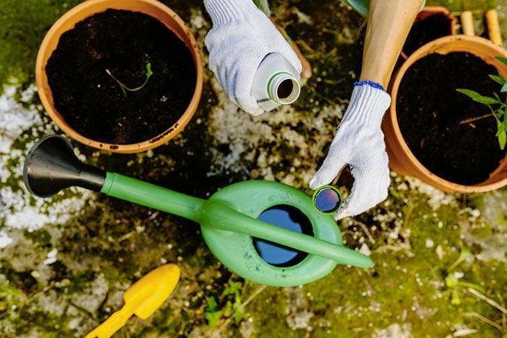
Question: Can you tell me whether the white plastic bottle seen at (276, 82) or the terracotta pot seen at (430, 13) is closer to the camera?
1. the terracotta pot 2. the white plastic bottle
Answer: 2

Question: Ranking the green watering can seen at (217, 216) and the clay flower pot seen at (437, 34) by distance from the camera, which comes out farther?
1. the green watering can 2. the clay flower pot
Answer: 2

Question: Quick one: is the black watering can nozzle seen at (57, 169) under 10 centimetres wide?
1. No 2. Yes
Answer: 2

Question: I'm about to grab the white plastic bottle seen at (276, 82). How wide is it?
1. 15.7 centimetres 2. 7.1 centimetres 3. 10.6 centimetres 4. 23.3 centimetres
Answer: 2

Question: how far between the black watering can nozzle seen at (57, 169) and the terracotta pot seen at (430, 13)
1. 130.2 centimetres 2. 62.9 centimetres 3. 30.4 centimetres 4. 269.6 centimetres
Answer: 2

